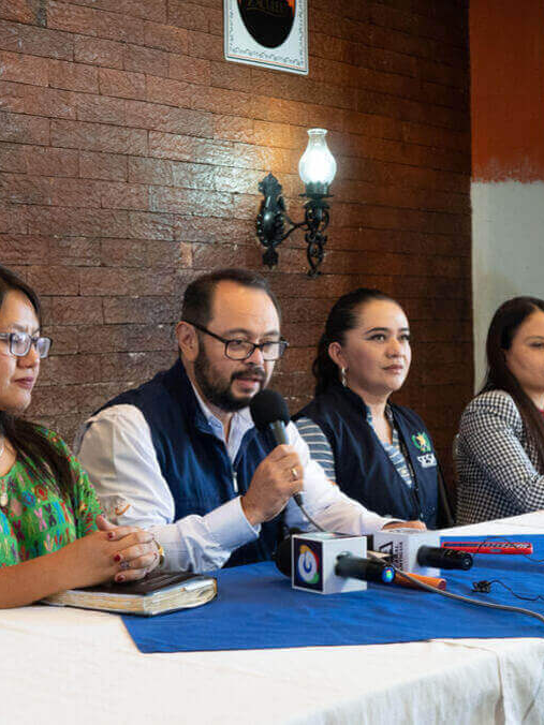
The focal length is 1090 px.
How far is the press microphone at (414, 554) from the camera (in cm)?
185.5
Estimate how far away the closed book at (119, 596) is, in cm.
167.4
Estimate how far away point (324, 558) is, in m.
1.771
